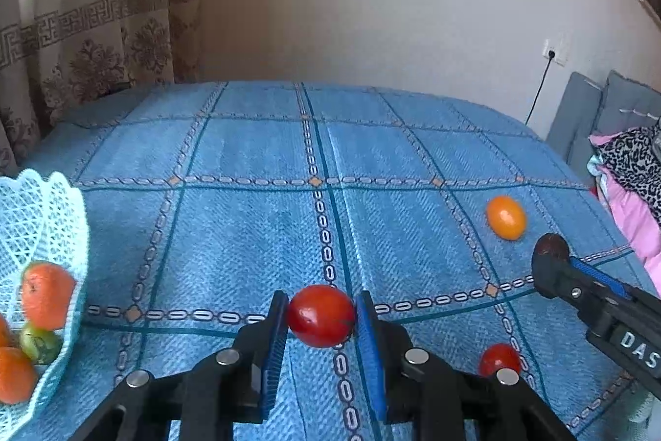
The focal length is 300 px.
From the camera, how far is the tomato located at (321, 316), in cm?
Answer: 10.8 centimetres
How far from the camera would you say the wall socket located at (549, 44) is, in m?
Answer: 0.900 metres
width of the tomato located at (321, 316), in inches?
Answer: 1.0 inches
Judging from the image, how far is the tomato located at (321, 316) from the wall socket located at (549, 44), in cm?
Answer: 158.7 centimetres
